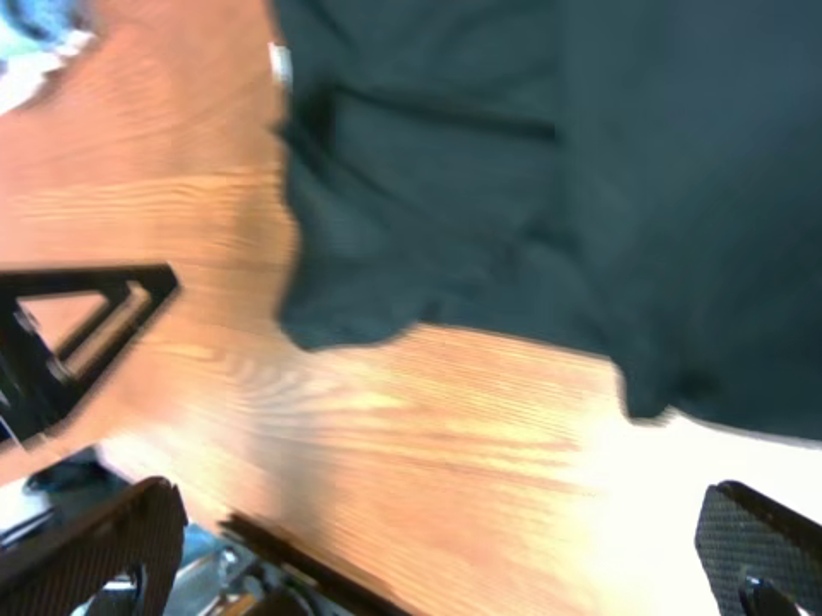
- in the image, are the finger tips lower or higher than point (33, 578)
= higher
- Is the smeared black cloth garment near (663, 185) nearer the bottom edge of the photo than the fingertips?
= no
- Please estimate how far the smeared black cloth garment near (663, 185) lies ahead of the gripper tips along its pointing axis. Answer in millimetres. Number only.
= 129
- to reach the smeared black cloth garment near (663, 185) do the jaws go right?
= yes
